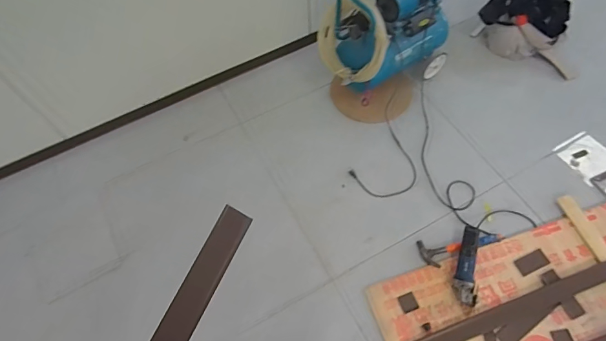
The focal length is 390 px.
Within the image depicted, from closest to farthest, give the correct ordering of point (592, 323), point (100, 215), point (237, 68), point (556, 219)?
point (592, 323), point (556, 219), point (100, 215), point (237, 68)

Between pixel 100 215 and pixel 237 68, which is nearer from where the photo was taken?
pixel 100 215

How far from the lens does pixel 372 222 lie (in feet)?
4.91

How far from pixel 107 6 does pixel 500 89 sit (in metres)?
1.87

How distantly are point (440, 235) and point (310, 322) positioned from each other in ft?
1.91

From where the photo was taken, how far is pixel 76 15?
1.34 m

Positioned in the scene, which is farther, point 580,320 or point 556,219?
point 556,219

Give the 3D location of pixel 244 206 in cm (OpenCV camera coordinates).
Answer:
(-22.6, 14.1, 149.2)

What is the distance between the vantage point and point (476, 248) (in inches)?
54.09

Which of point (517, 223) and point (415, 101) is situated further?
point (415, 101)

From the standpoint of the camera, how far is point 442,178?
159.3 centimetres

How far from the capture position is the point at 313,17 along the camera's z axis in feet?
6.32

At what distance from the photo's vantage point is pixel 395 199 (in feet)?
5.11

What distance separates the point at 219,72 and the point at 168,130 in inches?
17.54

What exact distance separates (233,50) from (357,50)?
0.68 metres

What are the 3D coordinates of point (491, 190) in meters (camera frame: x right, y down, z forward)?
(0.757, 0.082, 1.549)

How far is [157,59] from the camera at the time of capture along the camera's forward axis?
1.69 metres

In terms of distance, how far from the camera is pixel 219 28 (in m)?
1.80

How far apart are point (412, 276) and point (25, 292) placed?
1483 millimetres

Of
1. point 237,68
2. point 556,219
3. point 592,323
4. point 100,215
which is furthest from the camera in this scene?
point 237,68

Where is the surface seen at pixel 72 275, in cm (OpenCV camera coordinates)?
(-93.4, 42.6, 156.2)

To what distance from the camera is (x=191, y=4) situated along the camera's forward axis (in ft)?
5.38

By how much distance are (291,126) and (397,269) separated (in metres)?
0.76
